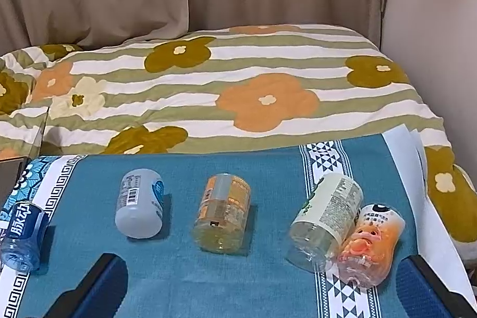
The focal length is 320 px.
1. Looking at the gripper camera image, is the green-and-white labelled cup at (x=326, y=222) narrower than 0.093 meters?
(A) No
(B) Yes
B
2. what move in the camera's directions, left/right, up/down and forward/back, gets the pink cartoon-printed cup at (x=368, y=246) to where the green-and-white labelled cup at (x=326, y=222) is?
(A) 0.041 meters right; 0.023 meters up; 0.022 meters forward
(B) 0.041 meters right; 0.023 meters down; 0.022 meters forward
(C) 0.041 meters left; 0.023 meters up; 0.022 meters forward
(D) 0.041 meters left; 0.023 meters down; 0.022 meters forward
C
